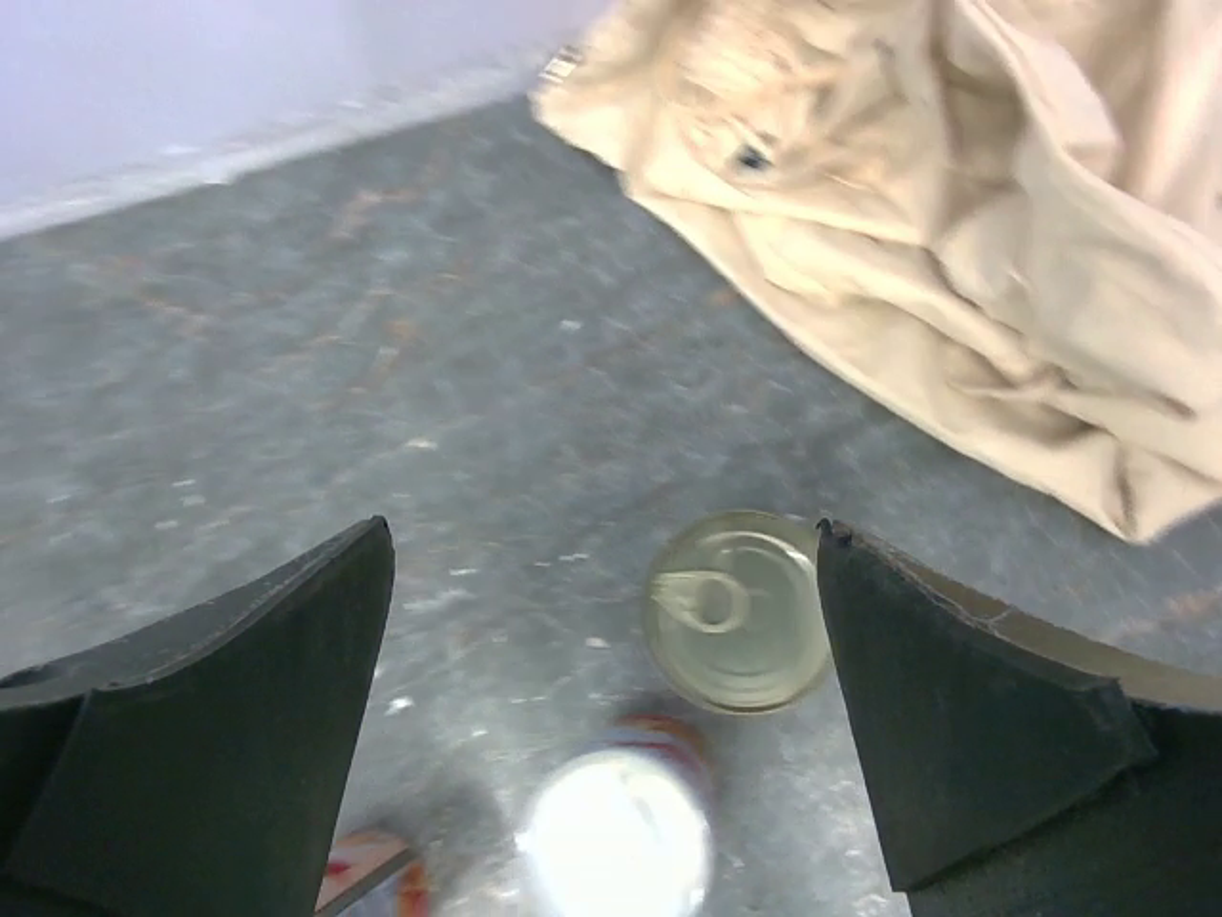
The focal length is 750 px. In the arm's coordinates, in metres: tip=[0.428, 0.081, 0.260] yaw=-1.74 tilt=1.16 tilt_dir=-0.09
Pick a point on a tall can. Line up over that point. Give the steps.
Tall can: pixel (617, 830)
Where the gripper would land: (668, 601)
Gap right in the image ≈ -0.017 m
Gap up in the image ≈ -0.078 m
Image right, in the arm's axes = (cos(yaw), sin(yaw)) = (cos(-1.74), sin(-1.74)) = (-0.168, -0.986)
Image up, in the arm's axes = (-sin(yaw), cos(yaw)) = (0.986, -0.168)
Move = gap right × image right + gap up × image up = -0.017 × (-0.168, -0.986) + (-0.078) × (0.986, -0.168) = (-0.074, 0.030) m
New position = tip + move = (0.428, 0.081) + (-0.074, 0.030) = (0.354, 0.111) m
Distance to move = √((-0.074)² + 0.030²) = 0.080 m
Lined up before moving (within 0.02 m)? 0.080 ≥ 0.02, so no
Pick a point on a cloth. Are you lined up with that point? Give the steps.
Cloth: pixel (961, 191)
Where the gripper would land: (668, 601)
Gap right in the image ≈ 0.146 m
Gap up in the image ≈ 0.202 m
Image right, in the arm's axes = (cos(yaw), sin(yaw)) = (cos(-1.74), sin(-1.74)) = (-0.168, -0.986)
Image up, in the arm's axes = (-sin(yaw), cos(yaw)) = (0.986, -0.168)
Move = gap right × image right + gap up × image up = 0.146 × (-0.168, -0.986) + 0.202 × (0.986, -0.168) = (0.175, -0.178) m
New position = tip + move = (0.428, 0.081) + (0.175, -0.178) = (0.603, -0.097) m
Distance to move = √(0.175² + (-0.178)²) = 0.250 m
Lined up (within 0.02 m)? 0.250 ≥ 0.02, so no
